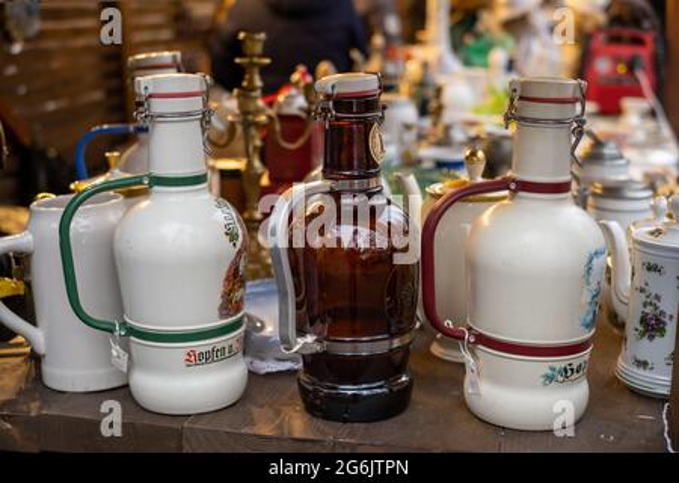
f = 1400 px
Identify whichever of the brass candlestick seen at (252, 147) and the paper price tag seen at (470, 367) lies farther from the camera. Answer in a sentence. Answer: Of the pair the brass candlestick seen at (252, 147) and the paper price tag seen at (470, 367), the one farther out is the brass candlestick.
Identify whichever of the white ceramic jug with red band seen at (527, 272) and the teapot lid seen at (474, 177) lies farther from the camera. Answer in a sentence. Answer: Of the pair the white ceramic jug with red band seen at (527, 272) and the teapot lid seen at (474, 177), the one farther out is the teapot lid.
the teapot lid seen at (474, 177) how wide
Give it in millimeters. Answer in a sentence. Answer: The width across the teapot lid seen at (474, 177) works out to 61 millimeters.
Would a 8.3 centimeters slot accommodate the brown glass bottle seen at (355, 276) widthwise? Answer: no
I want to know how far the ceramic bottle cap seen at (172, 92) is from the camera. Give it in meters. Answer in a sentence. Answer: The distance from the camera to the ceramic bottle cap seen at (172, 92) is 1.344 meters.
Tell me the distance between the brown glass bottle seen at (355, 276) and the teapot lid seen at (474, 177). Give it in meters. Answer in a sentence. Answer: The estimated distance from the teapot lid seen at (474, 177) to the brown glass bottle seen at (355, 276) is 0.242 meters.
